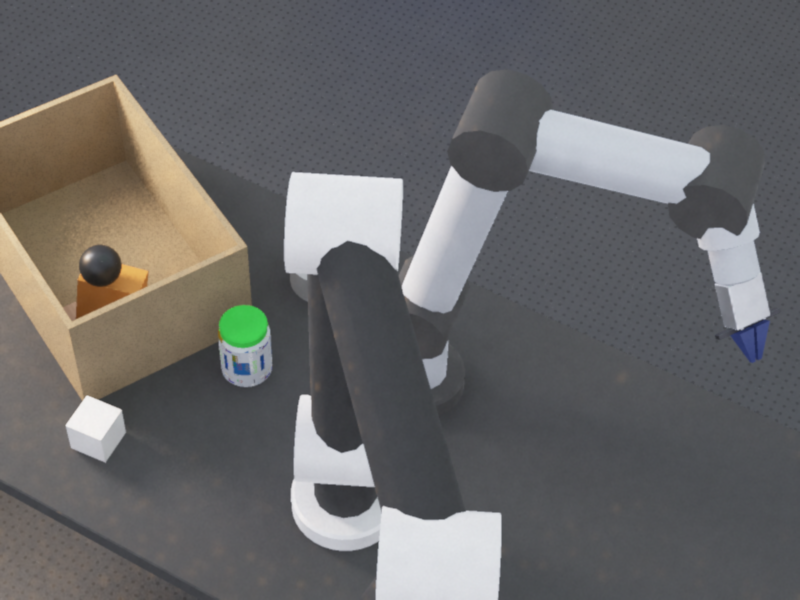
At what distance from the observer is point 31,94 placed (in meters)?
3.571

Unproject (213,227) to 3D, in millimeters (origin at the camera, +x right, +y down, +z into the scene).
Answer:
(-254, -99, 2286)

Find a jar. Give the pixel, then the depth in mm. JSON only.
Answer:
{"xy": [245, 346], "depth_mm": 2213}

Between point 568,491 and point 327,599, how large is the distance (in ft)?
1.148

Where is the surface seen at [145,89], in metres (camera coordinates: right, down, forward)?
(-0.544, -0.450, 3.587)

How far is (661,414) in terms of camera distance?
2273 mm

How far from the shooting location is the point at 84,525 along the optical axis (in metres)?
2.148

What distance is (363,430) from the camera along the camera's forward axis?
1.668 m

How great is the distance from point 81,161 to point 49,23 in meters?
1.325

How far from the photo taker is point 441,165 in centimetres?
346.8

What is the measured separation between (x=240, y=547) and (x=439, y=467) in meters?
0.572

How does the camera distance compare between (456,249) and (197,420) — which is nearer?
(456,249)

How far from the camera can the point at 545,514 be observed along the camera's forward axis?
2171 millimetres

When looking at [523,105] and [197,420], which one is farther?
[197,420]

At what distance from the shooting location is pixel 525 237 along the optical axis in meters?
3.351

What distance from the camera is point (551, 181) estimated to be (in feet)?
11.308

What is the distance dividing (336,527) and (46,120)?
0.740 meters

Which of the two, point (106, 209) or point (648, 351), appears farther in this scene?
point (648, 351)
